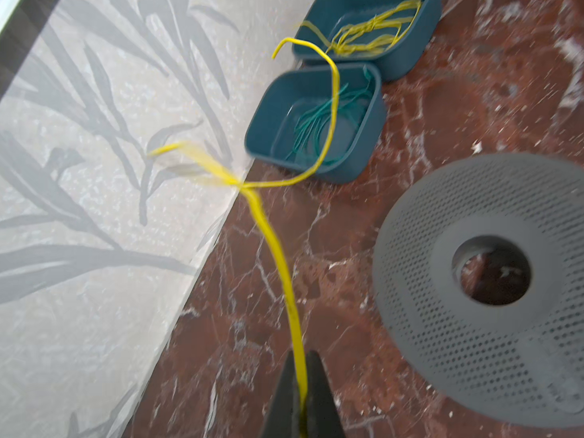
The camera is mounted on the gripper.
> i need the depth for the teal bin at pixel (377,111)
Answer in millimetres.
362 millimetres.
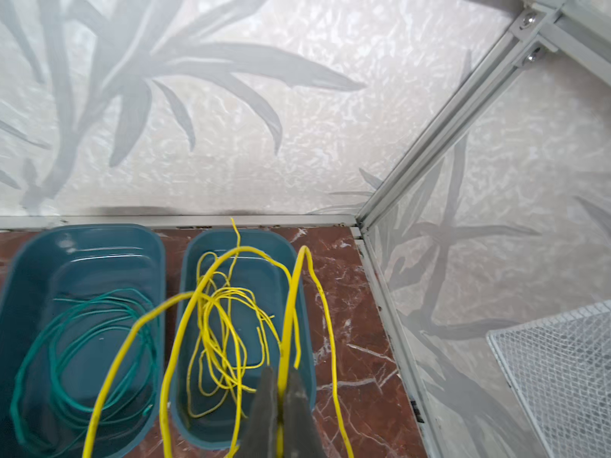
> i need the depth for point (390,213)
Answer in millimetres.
552 millimetres.
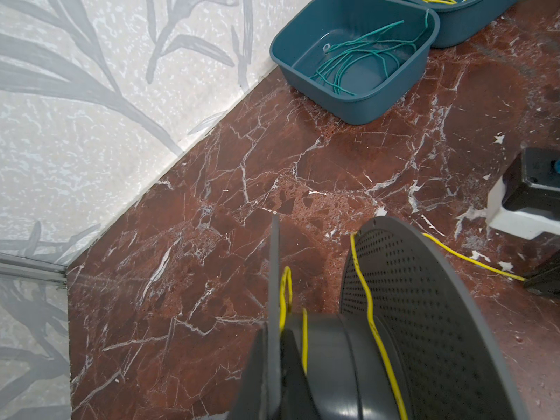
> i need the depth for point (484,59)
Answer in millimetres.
329 millimetres.
